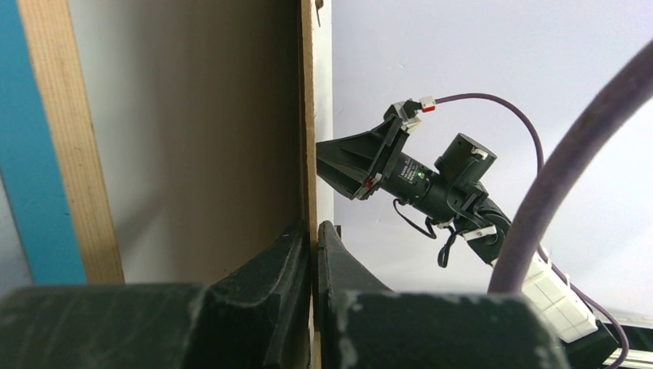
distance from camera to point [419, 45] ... 66.1 cm.
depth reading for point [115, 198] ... 13.6 cm.
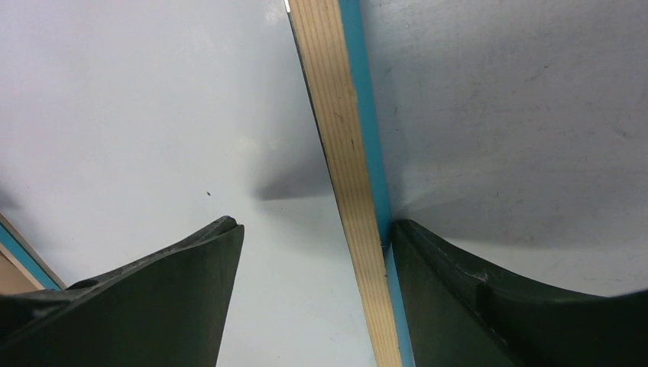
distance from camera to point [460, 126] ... 11.6 cm.
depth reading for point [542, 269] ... 13.8 cm.
